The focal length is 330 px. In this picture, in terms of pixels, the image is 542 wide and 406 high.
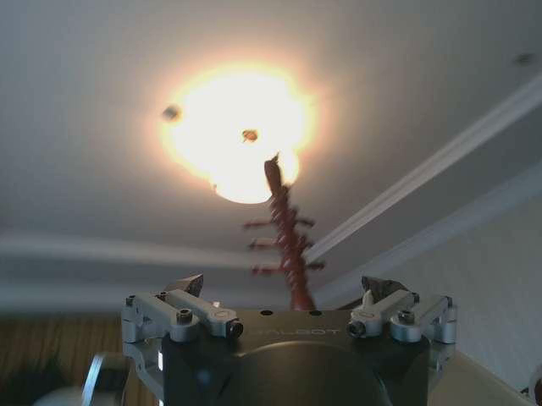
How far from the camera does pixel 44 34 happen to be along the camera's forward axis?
58.95 inches

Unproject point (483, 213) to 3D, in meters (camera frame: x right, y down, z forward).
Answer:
(2.103, 0.080, 3.210)

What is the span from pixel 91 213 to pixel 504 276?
365.3 centimetres

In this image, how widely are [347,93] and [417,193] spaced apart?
1377mm

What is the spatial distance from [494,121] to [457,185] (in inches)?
28.26

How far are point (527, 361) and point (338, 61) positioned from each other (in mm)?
2891

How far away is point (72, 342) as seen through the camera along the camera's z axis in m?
3.712

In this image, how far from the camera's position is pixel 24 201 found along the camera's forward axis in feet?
8.002

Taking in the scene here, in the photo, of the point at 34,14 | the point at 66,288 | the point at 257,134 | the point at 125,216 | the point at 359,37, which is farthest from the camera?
the point at 66,288

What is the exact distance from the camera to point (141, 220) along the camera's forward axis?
2927 millimetres

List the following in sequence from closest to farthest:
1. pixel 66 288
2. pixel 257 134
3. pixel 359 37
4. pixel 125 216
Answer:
pixel 359 37
pixel 257 134
pixel 125 216
pixel 66 288

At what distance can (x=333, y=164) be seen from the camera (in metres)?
2.631

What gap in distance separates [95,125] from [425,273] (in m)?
3.489

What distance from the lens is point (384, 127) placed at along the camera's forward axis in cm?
234.9

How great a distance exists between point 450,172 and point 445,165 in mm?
136

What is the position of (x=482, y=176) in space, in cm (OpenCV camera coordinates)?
(187.2, -25.4, 286.8)

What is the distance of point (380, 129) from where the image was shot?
236.8 centimetres

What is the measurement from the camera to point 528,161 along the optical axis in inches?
108.90

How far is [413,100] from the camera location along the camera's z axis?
7.136 feet

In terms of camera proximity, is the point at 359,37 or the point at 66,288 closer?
the point at 359,37

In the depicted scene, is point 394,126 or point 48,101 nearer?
point 48,101

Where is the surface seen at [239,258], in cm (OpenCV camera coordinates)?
(-32.3, 60.7, 379.8)

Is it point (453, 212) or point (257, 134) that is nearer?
point (257, 134)
